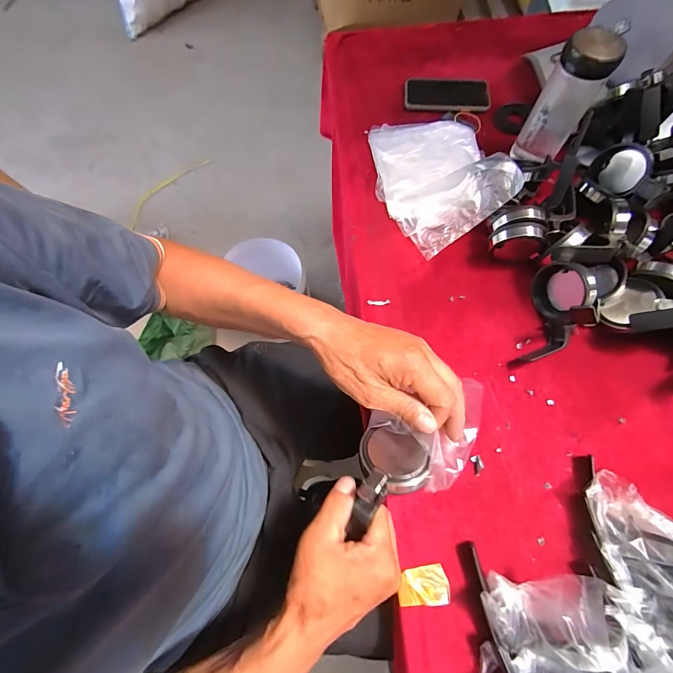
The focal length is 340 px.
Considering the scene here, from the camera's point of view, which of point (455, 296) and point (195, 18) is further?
point (195, 18)

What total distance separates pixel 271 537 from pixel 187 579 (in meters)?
0.19

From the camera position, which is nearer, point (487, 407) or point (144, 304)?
point (144, 304)

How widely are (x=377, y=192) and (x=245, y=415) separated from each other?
0.39m

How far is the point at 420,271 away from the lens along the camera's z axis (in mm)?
493

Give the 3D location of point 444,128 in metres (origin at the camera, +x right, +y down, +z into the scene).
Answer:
(0.181, -0.350, 0.577)

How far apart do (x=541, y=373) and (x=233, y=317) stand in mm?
379

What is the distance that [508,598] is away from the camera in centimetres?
32.1

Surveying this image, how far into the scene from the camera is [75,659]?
200mm

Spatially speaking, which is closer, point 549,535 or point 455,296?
point 549,535

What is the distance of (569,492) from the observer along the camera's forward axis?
1.267ft

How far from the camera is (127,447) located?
256mm

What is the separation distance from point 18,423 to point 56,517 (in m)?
0.06

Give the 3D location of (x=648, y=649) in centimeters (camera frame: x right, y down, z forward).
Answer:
(28.0, 28.1, 30.7)

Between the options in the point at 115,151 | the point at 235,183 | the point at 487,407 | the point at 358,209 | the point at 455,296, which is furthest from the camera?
the point at 115,151

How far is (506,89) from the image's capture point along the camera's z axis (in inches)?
26.29

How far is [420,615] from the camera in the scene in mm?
354

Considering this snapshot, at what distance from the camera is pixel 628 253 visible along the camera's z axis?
0.43 meters

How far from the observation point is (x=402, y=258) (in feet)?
1.64

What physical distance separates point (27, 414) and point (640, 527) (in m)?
0.52

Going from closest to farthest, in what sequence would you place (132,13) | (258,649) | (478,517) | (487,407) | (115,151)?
(258,649), (478,517), (487,407), (115,151), (132,13)

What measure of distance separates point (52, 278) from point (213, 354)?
1.013 feet

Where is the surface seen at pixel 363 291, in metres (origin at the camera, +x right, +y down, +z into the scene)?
(0.039, -0.063, 0.481)
